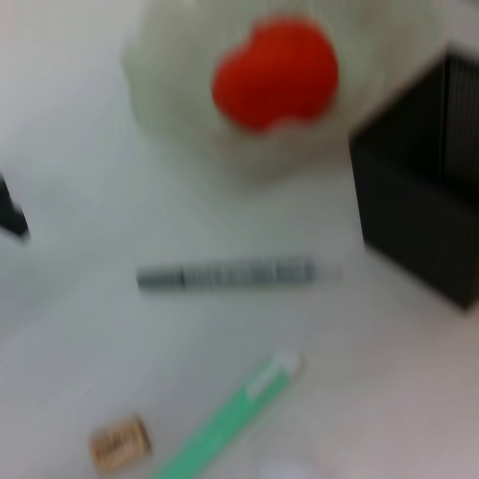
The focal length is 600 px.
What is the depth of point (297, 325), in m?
0.37
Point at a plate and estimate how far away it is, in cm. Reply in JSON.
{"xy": [171, 81], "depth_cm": 47.3}
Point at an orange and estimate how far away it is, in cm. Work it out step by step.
Location: (276, 72)
Endpoints: (212, 88), (336, 59)
Span in the image = √((336 − 212)² + (88 − 59)²) = 127 px
Actual span ≈ 8.5 cm
Depth = focal length × actual span ÷ span in the image = 600 × 8.5 ÷ 127 = 40.2 cm
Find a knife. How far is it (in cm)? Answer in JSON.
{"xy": [234, 424], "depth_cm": 34.2}
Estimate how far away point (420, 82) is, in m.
0.30
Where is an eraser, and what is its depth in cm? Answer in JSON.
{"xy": [120, 445], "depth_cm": 35.2}
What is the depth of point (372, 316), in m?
0.35
